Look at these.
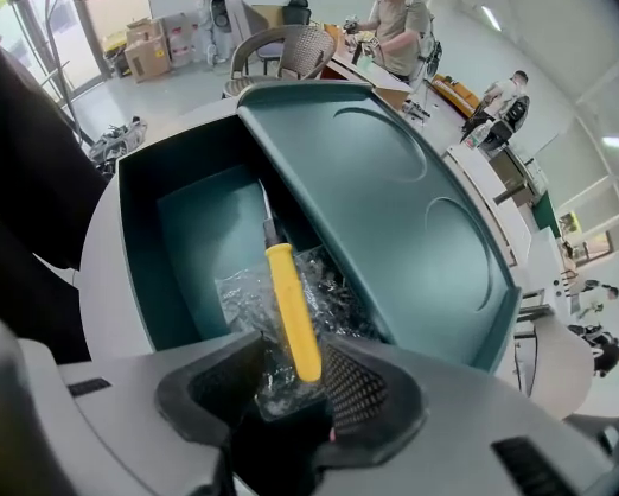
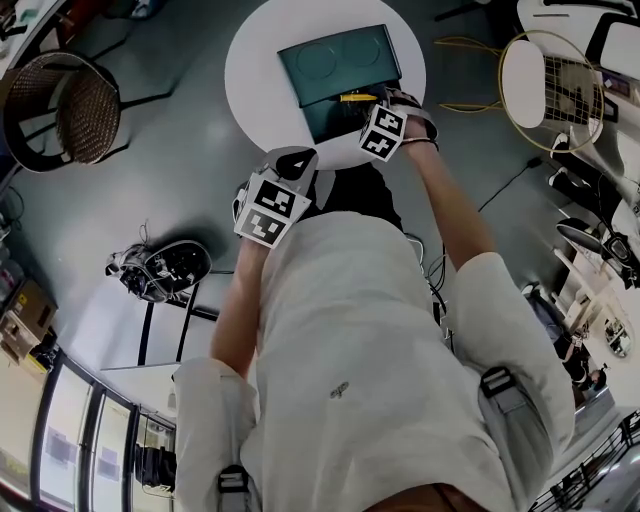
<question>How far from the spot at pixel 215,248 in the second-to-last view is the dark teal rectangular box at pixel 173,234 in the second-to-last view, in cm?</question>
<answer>about 3.9 cm</answer>
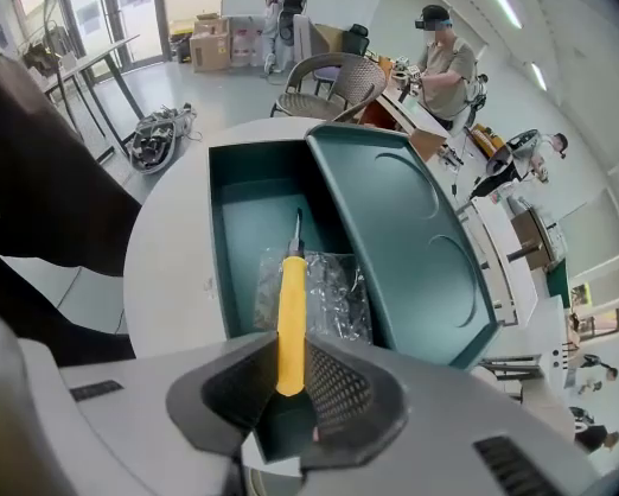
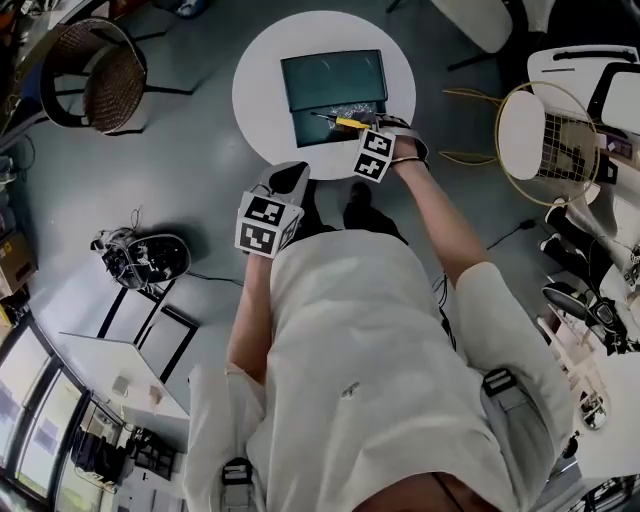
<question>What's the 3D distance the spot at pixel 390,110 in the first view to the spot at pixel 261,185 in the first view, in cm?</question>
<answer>about 14.5 cm</answer>
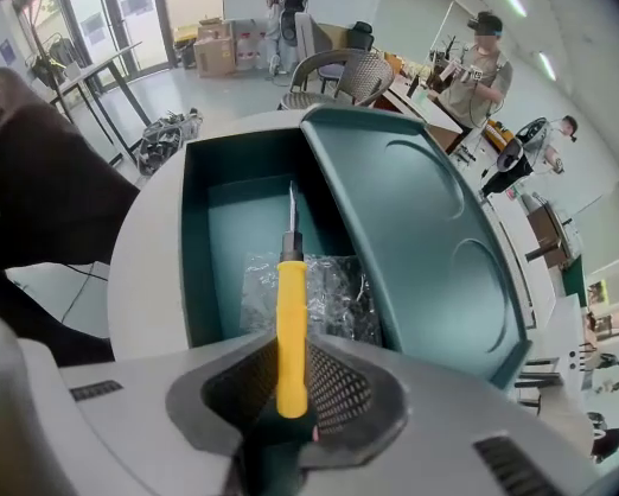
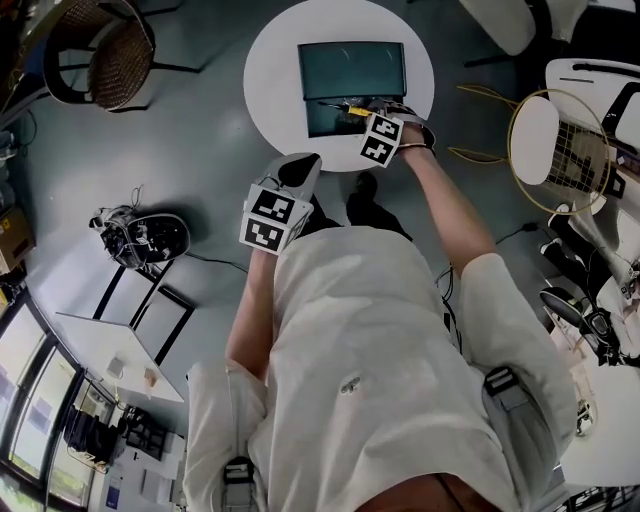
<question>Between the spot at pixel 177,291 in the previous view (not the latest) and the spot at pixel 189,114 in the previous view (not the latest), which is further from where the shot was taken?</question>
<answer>the spot at pixel 189,114 in the previous view (not the latest)</answer>
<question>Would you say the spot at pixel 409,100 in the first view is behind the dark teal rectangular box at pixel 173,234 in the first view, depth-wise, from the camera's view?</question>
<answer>yes</answer>
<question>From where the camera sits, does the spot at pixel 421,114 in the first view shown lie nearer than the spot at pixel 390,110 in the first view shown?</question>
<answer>no</answer>
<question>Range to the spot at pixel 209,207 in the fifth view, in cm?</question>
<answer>about 14.9 cm</answer>
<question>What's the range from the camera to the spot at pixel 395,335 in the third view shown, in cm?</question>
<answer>about 10.3 cm</answer>
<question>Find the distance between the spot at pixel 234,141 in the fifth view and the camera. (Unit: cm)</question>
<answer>about 12.3 cm</answer>
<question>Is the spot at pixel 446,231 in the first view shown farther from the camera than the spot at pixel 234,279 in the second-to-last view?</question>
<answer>no</answer>
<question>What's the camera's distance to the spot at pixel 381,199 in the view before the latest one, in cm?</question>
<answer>about 10.7 cm</answer>
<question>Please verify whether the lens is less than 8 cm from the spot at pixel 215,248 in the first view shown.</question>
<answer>no</answer>
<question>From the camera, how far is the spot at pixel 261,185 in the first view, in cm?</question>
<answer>about 15.3 cm</answer>
